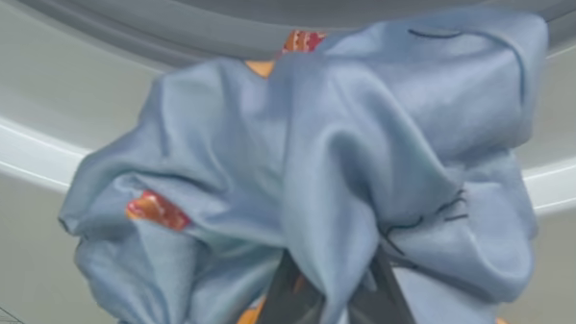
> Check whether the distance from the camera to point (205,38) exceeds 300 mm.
nope
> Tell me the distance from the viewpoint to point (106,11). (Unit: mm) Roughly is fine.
197 mm
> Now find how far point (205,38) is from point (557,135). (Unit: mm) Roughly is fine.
161 mm
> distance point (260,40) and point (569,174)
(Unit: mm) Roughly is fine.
163 mm
